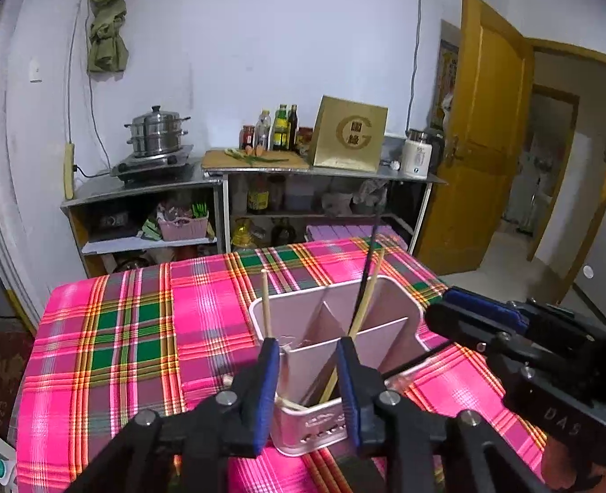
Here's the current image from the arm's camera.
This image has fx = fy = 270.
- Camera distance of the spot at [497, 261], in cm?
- About 215.7 cm.
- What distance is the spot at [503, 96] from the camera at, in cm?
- About 117.4 cm.
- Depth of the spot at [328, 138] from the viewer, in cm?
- About 108.7 cm.
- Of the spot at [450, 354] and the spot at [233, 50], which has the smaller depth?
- The spot at [450, 354].
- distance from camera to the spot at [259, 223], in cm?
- About 153.1 cm.
